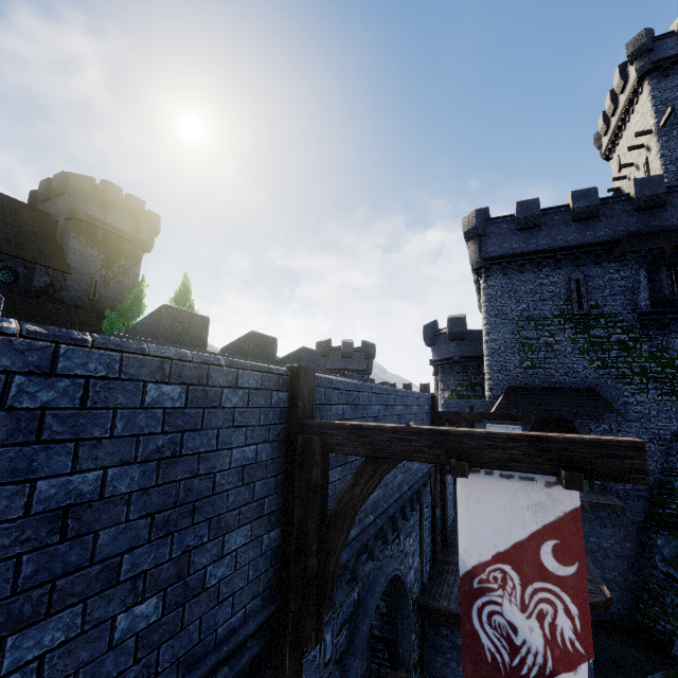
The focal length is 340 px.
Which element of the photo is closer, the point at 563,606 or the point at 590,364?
the point at 563,606

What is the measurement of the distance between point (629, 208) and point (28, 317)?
38.2m

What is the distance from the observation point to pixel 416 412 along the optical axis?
10641 millimetres

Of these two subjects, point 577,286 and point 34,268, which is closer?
point 577,286

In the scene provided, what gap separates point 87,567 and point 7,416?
104 cm

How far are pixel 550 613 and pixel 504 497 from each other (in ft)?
3.33

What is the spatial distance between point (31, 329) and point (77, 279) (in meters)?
32.8

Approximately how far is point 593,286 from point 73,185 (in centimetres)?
3833

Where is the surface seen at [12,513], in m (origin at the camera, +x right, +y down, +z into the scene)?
(-1.69, 0.90, 1.75)

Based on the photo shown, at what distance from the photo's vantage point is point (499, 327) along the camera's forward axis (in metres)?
21.9

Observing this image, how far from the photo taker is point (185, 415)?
2746 mm

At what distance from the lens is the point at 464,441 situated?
3211 millimetres

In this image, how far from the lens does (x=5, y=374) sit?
5.75 ft

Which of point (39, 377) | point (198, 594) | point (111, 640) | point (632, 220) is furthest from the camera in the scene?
point (632, 220)

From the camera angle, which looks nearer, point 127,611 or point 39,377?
point 39,377

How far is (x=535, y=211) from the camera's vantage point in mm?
21344

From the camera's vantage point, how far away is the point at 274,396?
3852 mm

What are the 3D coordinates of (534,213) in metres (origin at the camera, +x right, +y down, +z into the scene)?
(12.32, -7.91, 21.36)

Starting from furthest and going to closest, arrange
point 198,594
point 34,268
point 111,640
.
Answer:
1. point 34,268
2. point 198,594
3. point 111,640

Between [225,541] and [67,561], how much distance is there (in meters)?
1.35

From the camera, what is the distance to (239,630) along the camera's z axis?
3.13m

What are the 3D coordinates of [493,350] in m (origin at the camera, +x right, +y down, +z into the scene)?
(9.92, 0.72, 21.81)

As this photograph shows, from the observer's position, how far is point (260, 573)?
3.47 metres
